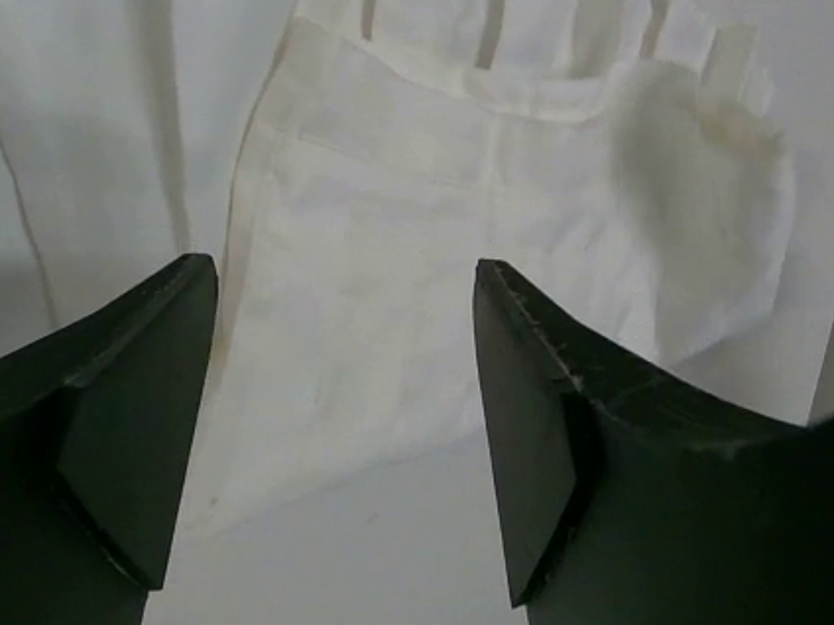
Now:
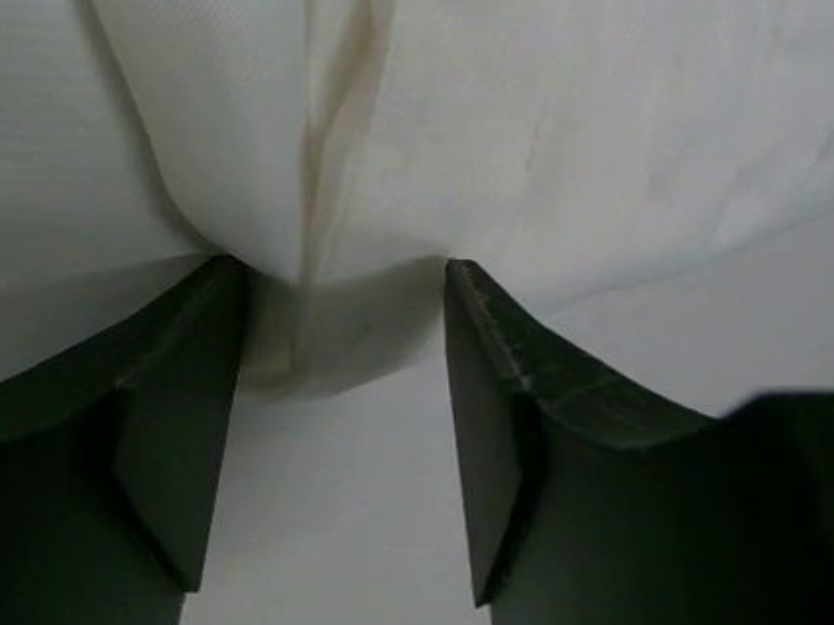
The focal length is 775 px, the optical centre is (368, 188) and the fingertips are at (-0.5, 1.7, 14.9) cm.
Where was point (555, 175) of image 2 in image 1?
[335, 407]
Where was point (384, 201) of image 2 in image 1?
[227, 426]
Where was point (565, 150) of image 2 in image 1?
[341, 391]
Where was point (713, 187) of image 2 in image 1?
[452, 403]
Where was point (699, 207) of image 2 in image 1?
[442, 417]
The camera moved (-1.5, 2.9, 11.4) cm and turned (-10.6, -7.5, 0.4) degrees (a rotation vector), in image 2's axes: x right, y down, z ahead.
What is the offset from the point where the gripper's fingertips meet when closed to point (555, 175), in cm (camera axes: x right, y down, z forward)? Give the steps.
Match in image 1: (335, 407)
Lens distortion: small
Without the rotation = (335, 407) rotated by (10.6, 7.5, -0.4) degrees = (437, 258)
Disparity in x = 437 - 555 = -118 px
Pixels from centre = 437 - 368 = 69 px
Depth = (focal length * move right - pixels from centre * move ahead) / disparity = (775 * (-1.5) - 69 * 11.4) / (-118) = (-1162.5 - 786.6) / (-118) = -1949.1 / (-118) = 16.5 cm
Right of the camera = (x - centre x) * depth / focal length = (555 - 368) * 16.5 / 775 = 4.0 cm
Down from the camera = (y - centre y) * depth / focal length = (175 - 188) * 16.5 / 775 = -0.3 cm
From the fingertips = (right, down, depth) - fingertips = (4.0, -0.3, 16.5) - (-0.5, 1.7, 14.9) = (4.5, -2.0, 1.6) cm
Between the fingers? no
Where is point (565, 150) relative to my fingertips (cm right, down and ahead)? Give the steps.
Match in image 1: (341, 391)
Lens distortion: small
Without the rotation = (341, 391) rotated by (10.6, 7.5, -0.4) degrees = (443, 243)
Disparity in x = 443 - 565 = -122 px
Pixels from centre = 443 - 368 = 75 px
Depth = (focal length * move right - pixels from centre * move ahead) / disparity = (775 * (-1.5) - 75 * 11.4) / (-122) = (-1162.5 - 855) / (-122) = -2017.5 / (-122) = 16.5 cm
Right of the camera = (x - centre x) * depth / focal length = (565 - 368) * 16.5 / 775 = 4.2 cm
Down from the camera = (y - centre y) * depth / focal length = (150 - 188) * 16.5 / 775 = -0.8 cm
From the fingertips = (right, down, depth) - fingertips = (4.2, -0.8, 16.5) - (-0.5, 1.7, 14.9) = (4.7, -2.5, 1.6) cm
Between the fingers? no
